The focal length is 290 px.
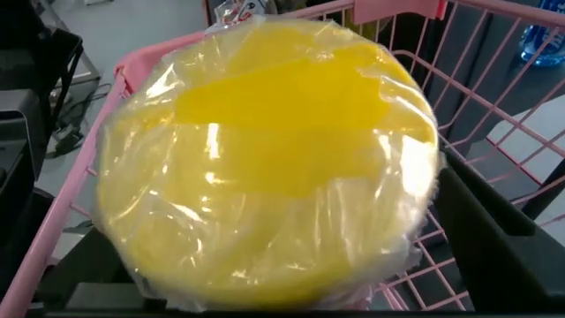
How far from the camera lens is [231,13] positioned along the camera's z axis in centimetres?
75.5

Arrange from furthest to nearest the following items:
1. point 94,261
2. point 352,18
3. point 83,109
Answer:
1. point 83,109
2. point 352,18
3. point 94,261

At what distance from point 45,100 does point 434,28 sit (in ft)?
1.69

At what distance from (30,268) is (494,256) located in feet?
0.53

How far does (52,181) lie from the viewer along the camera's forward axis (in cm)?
126.2

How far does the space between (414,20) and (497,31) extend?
0.12 metres

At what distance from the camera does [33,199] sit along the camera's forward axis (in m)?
0.38

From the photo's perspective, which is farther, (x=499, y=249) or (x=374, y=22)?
(x=374, y=22)

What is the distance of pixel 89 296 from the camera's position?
62 millimetres

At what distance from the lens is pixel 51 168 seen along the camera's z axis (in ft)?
4.34

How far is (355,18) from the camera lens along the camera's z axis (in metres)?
0.28

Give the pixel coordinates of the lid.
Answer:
(265,159)

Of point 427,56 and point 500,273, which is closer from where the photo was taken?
point 500,273

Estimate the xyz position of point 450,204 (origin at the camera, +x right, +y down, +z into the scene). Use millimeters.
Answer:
(55, 14, 94)

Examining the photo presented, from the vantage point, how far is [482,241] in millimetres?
81

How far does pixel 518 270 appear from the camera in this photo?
69 millimetres

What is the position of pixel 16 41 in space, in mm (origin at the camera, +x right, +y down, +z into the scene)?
(-410, -185, 446)
